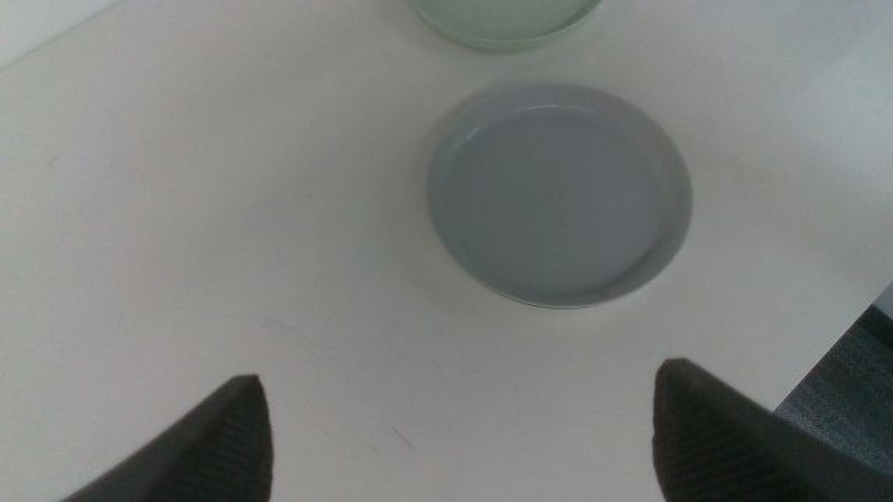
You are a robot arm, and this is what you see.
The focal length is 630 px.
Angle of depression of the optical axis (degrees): 63
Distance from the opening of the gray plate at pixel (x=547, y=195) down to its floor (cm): 1.1
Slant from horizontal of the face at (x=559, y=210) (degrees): 1
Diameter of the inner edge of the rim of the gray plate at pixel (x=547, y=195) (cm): 17.0
